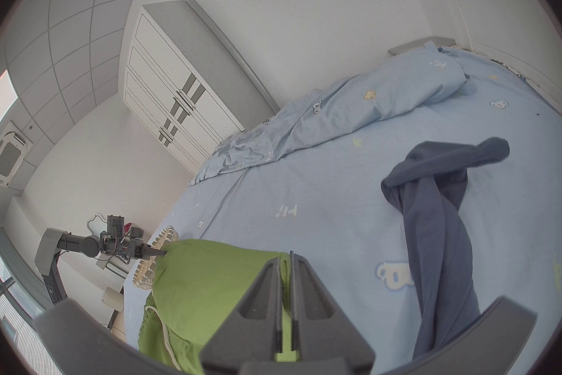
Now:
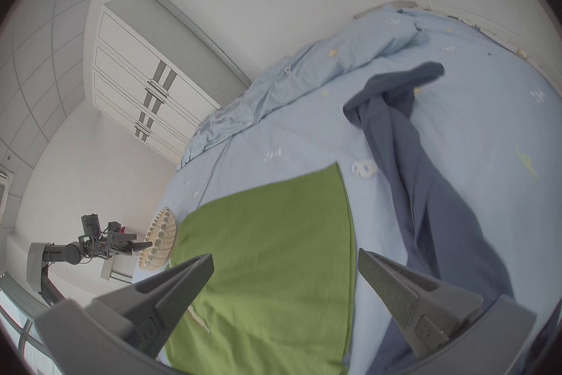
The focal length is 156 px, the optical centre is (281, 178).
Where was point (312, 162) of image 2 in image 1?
[331, 240]
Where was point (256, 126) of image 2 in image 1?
[275, 165]
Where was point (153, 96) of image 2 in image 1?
[180, 107]
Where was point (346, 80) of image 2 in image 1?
[383, 130]
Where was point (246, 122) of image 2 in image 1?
[265, 157]
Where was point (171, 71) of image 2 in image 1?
[201, 86]
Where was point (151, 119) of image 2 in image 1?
[175, 128]
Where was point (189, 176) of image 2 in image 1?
[199, 198]
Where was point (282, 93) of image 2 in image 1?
[307, 133]
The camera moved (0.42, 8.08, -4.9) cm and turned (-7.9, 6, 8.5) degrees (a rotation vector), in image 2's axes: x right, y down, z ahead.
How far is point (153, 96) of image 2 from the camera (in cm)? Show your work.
Same point in image 1: (180, 107)
Lens distortion: too large to triangulate
Depth by eye ≈ 112.9 cm
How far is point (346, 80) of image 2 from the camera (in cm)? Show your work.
Same point in image 1: (383, 130)
Lens distortion: too large to triangulate
Depth by eye ≈ 36.3 cm
